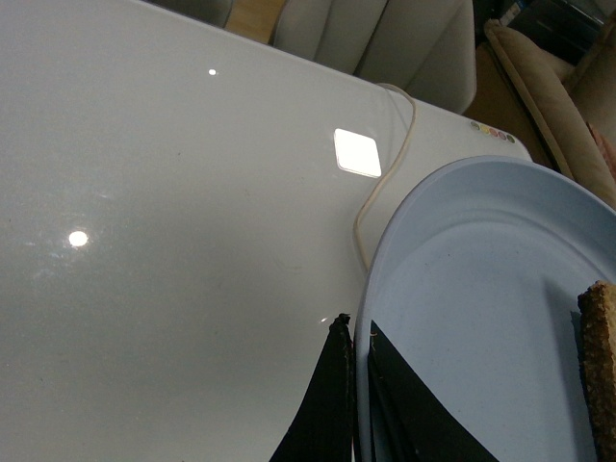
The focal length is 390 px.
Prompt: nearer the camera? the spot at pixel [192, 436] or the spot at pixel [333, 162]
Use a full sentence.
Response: Comparing how far the spot at pixel [192, 436] and the spot at pixel [333, 162] are from the camera, the nearer is the spot at pixel [192, 436].

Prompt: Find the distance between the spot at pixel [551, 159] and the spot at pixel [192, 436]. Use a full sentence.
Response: The distance from the spot at pixel [551, 159] to the spot at pixel [192, 436] is 1.313 m.

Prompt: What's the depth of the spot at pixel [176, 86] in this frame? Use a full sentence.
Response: The camera sees the spot at pixel [176, 86] at a depth of 0.497 m.

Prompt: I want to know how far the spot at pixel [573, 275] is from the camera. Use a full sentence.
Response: The camera's distance to the spot at pixel [573, 275] comes out to 0.171 m.

